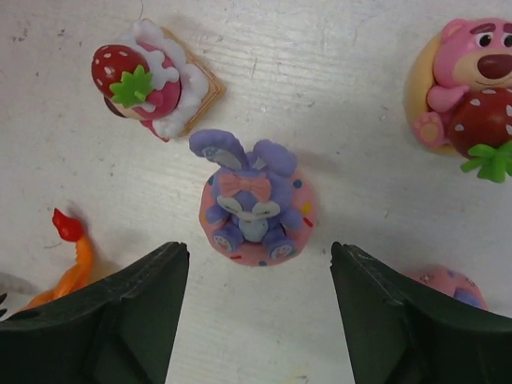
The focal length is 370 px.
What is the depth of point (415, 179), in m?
0.193
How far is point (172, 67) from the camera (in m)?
0.157
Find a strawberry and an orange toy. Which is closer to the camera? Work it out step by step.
Strawberry: pixel (494, 125), depth ≈ 13.4 cm
Orange toy: pixel (70, 228), depth ≈ 21.8 cm
Comparison: 13.4 < 21.8
Closer to the camera: strawberry
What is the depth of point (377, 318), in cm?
10.1
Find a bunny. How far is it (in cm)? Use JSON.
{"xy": [251, 188], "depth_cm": 15.0}
